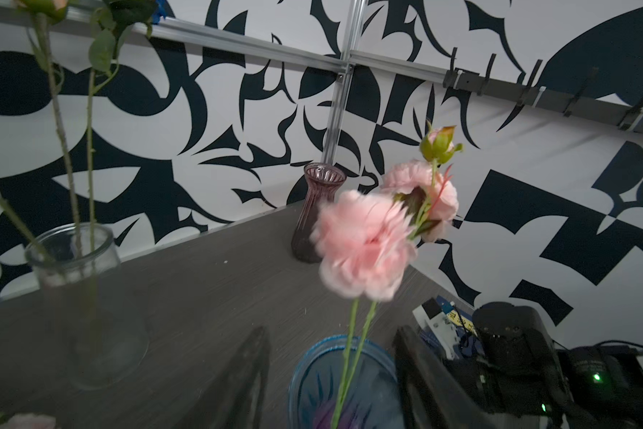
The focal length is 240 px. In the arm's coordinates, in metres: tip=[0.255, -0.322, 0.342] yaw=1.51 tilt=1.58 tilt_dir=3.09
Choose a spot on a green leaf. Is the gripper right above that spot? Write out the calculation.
Green leaf: at (101, 52)
Spot straight below the gripper: below the image
Offset right in the image ≈ -0.267 m
Offset up in the image ≈ 0.245 m
Image right, in the arm's axes = (cos(yaw), sin(yaw)) = (cos(1.51), sin(1.51)) = (0.061, 0.998)
Image up, in the arm's axes = (-sin(yaw), cos(yaw)) = (-0.998, 0.061)
Move = offset right × image right + offset up × image up = -0.267 × (0.061, 0.998) + 0.245 × (-0.998, 0.061) = (-0.261, -0.252) m
Target = tip + move = (0.255, -0.322) + (-0.261, -0.252) = (-0.006, -0.574) m
Distance to move = √((-0.261)² + (-0.252)²) = 0.363 m
Lined up (within 0.02 m)? 0.363 ≥ 0.02, so no
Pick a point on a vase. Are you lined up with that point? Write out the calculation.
Vase: at (115, 327)
Spot straight below the gripper: below the image
Offset right in the image ≈ -0.233 m
Offset up in the image ≈ 0.156 m
Image right, in the arm's axes = (cos(yaw), sin(yaw)) = (cos(1.51), sin(1.51)) = (0.061, 0.998)
Image up, in the arm's axes = (-sin(yaw), cos(yaw)) = (-0.998, 0.061)
Move = offset right × image right + offset up × image up = -0.233 × (0.061, 0.998) + 0.156 × (-0.998, 0.061) = (-0.170, -0.223) m
Target = tip + move = (0.255, -0.322) + (-0.170, -0.223) = (0.085, -0.545) m
Distance to move = √((-0.170)² + (-0.223)²) = 0.280 m
Lined up (within 0.02 m)? 0.280 ≥ 0.02, so no
